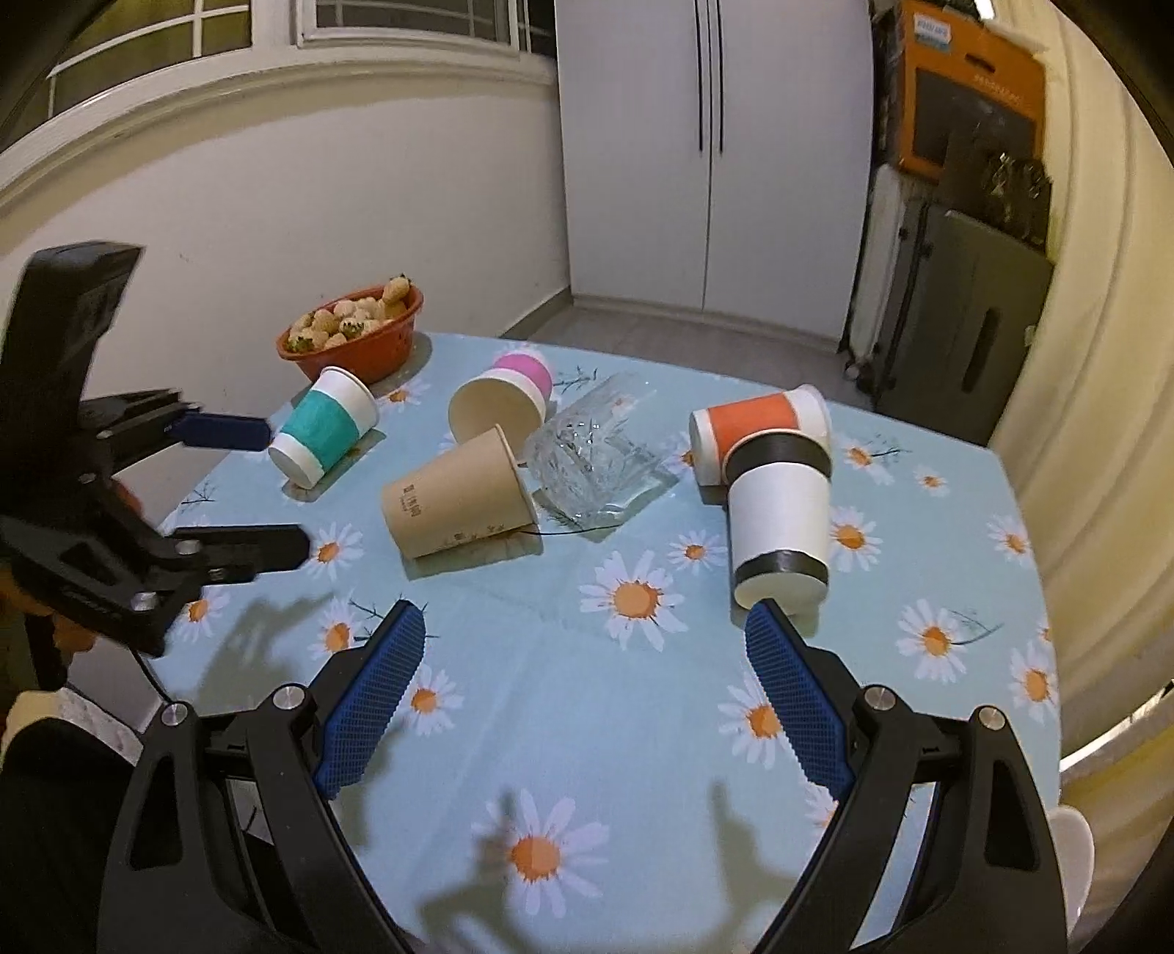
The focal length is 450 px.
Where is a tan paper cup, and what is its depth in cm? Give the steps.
Position in the image: (467, 494)
Edges: (436, 457), (471, 541)
Size in the image = sqrt((471 - 436)^2 + (541 - 457)^2) = 91 px
True size ≈ 5.6 cm
Distance from the camera = focal length * true size / size in the image = 450 * 5.6 / 91 = 27.7 cm
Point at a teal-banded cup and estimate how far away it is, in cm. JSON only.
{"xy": [336, 412], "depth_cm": 33.6}
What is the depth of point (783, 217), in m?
1.129
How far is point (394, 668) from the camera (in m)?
0.094
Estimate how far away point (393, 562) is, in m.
0.287
